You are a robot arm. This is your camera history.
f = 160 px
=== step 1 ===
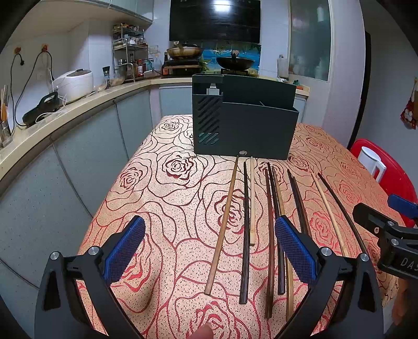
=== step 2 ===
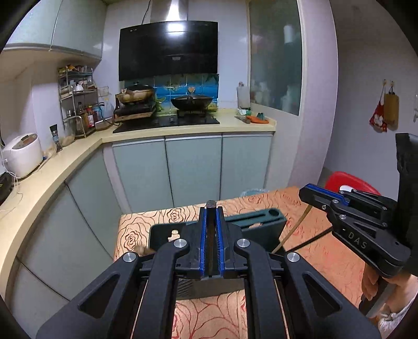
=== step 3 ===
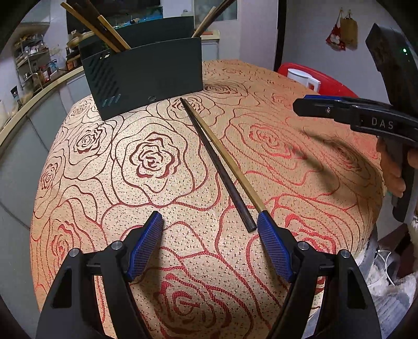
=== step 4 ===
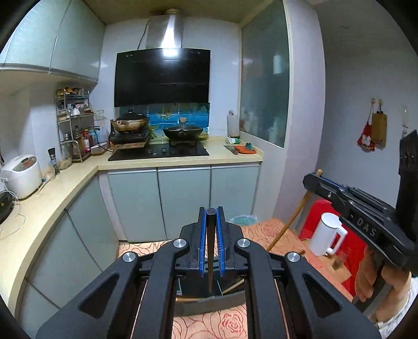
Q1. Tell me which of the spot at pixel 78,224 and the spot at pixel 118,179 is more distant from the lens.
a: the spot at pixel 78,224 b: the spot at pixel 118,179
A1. b

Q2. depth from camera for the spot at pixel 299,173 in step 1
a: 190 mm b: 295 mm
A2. b

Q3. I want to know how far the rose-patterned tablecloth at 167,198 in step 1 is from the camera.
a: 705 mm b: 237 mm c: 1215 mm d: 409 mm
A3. b

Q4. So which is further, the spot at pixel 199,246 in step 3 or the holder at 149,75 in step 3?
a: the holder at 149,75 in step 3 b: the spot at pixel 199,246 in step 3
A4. a

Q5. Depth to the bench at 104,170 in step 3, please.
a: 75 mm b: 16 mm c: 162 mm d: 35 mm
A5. c

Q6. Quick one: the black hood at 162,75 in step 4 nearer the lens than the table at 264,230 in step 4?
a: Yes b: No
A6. b

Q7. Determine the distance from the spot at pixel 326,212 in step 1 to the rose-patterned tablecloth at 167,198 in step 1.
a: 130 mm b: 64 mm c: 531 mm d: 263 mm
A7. d

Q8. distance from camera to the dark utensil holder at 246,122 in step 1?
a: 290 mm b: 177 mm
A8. a

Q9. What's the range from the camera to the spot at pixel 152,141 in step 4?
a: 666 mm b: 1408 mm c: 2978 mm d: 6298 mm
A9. b

